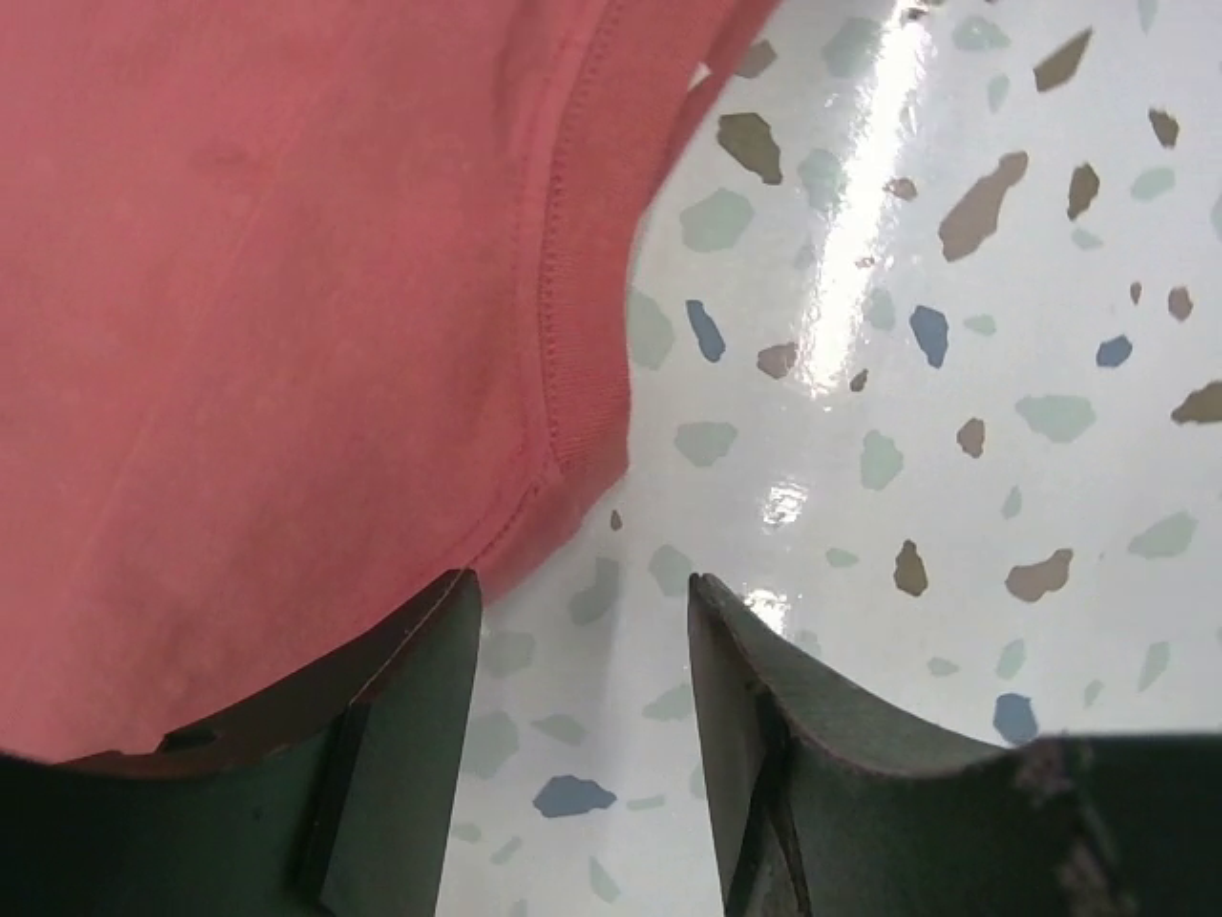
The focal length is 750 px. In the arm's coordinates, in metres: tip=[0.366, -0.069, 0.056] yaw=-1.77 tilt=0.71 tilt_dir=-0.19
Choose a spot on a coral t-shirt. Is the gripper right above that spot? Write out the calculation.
Coral t-shirt: pixel (316, 237)
Spot straight below the gripper: (591, 535)
Error right in the picture ~ -0.059 m
Error up in the picture ~ 0.071 m
Picture right, in the arm's axes = (cos(yaw), sin(yaw)) = (cos(-1.77), sin(-1.77)) = (-0.198, -0.980)
Picture up, in the arm's axes = (-sin(yaw), cos(yaw)) = (0.980, -0.198)
Move = error right * picture right + error up * picture up = -0.059 * (-0.198, -0.980) + 0.071 * (0.980, -0.198) = (0.081, 0.044) m
New position = tip + move = (0.366, -0.069) + (0.081, 0.044) = (0.447, -0.025) m
Distance to move = sqrt(0.081**2 + 0.044**2) = 0.092 m
Lined up (within 0.02 m)? 0.092 >= 0.02, so no
